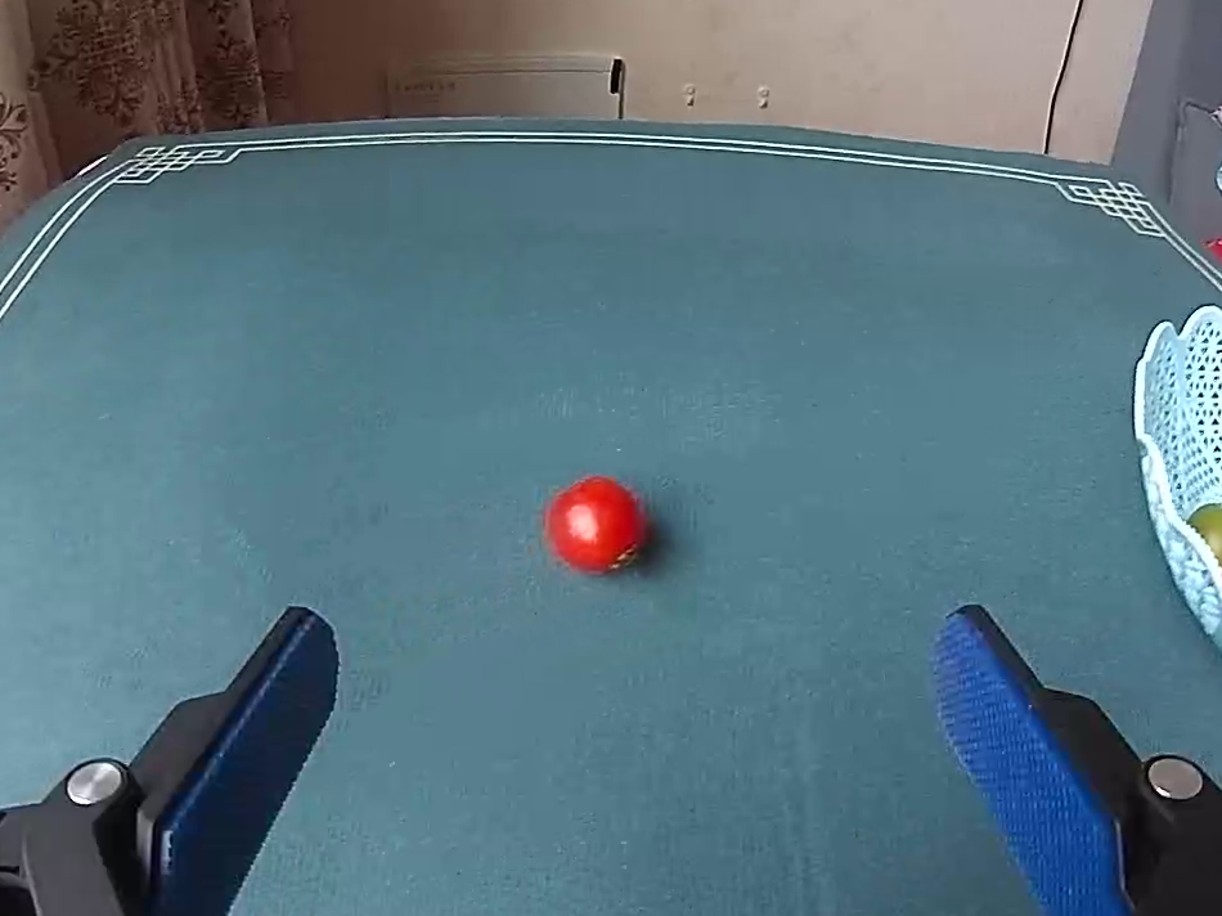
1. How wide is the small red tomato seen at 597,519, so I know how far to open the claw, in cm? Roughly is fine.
~3 centimeters
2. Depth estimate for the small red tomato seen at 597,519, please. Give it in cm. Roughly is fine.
~24 centimeters
